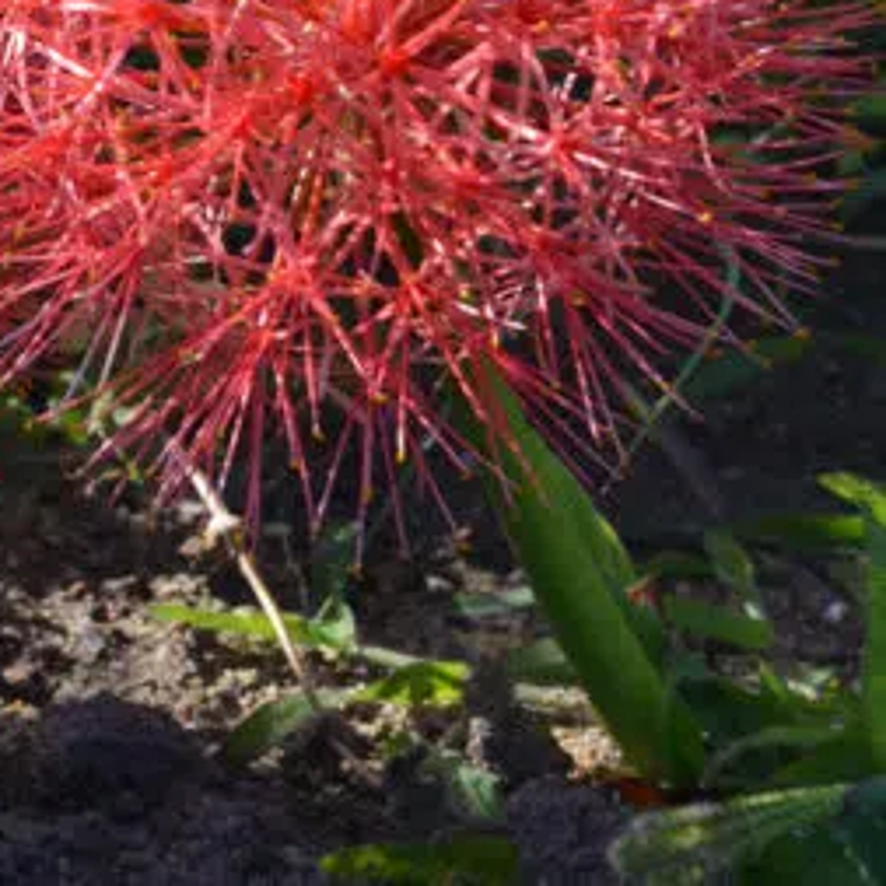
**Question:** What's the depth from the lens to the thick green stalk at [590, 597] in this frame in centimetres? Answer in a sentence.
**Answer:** The camera is separated from the thick green stalk at [590, 597] by 76.3 centimeters.

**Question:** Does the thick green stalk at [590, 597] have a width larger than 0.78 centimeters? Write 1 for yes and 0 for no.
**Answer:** 1

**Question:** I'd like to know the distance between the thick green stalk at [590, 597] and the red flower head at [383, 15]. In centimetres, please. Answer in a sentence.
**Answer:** The red flower head at [383, 15] lies at a distance from the thick green stalk at [590, 597] of about 13.7 centimeters.

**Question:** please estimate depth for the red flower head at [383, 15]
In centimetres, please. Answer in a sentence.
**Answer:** The red flower head at [383, 15] lies at roughly 69.4 centimeters from the camera.

